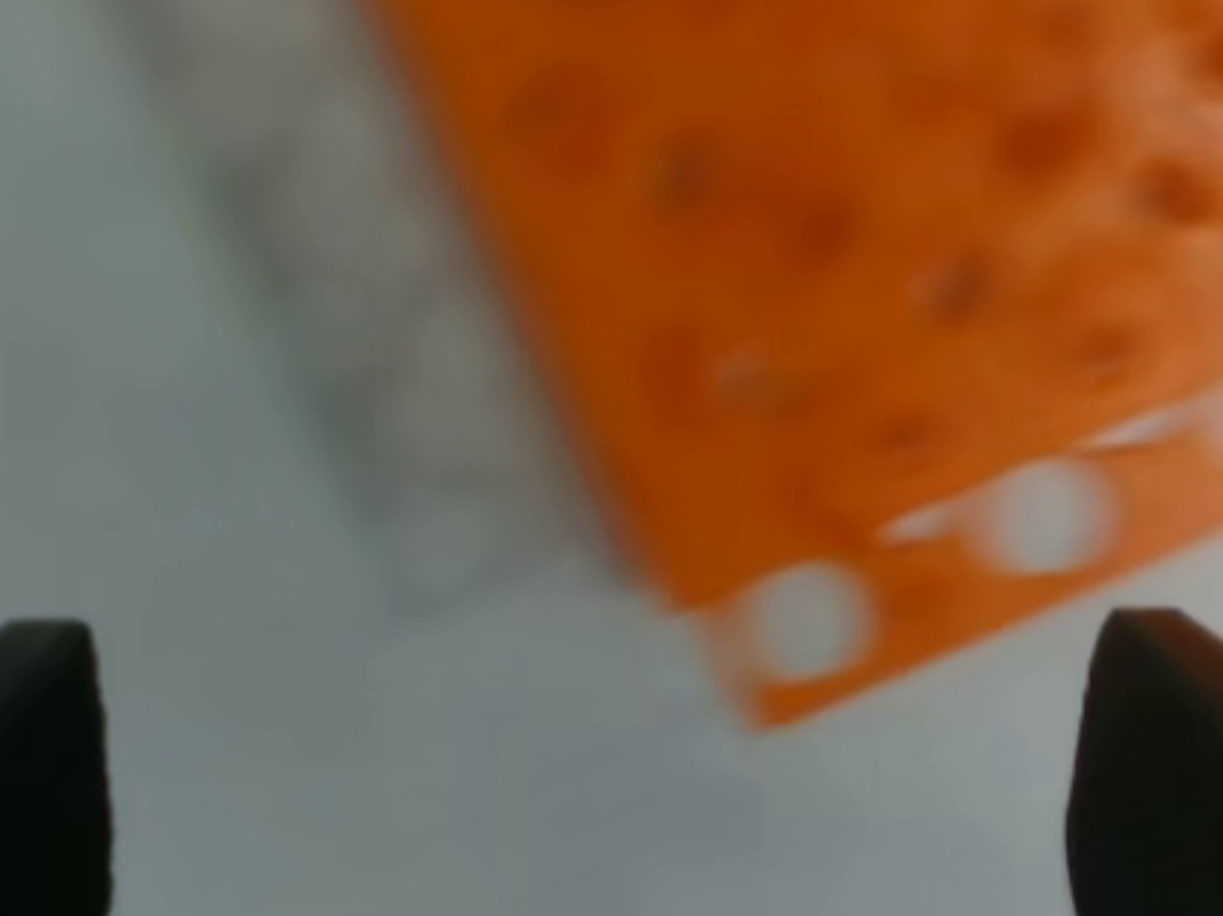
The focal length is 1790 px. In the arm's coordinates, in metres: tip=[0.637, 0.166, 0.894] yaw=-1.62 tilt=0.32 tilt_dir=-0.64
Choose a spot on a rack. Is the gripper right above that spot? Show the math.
Rack: at (914, 122)
Spot straight below the gripper: (373, 361)
Gap right in the picture: about 0.070 m
Gap up in the picture: about 0.038 m
Picture right, in the arm's axes = (cos(yaw), sin(yaw)) = (cos(-1.62), sin(-1.62)) = (-0.049, -0.999)
Picture up, in the arm's axes = (-sin(yaw), cos(yaw)) = (0.999, -0.049)
Move = gap right * picture right + gap up * picture up = 0.070 * (-0.049, -0.999) + 0.038 * (0.999, -0.049) = (0.035, -0.072) m
Target = tip + move = (0.637, 0.166) + (0.035, -0.072) = (0.672, 0.094) m
Length of the move = sqrt(0.035^2 + (-0.072)^2) = 0.080 m
Lined up (within 0.02 m)? 0.080 >= 0.02, so no
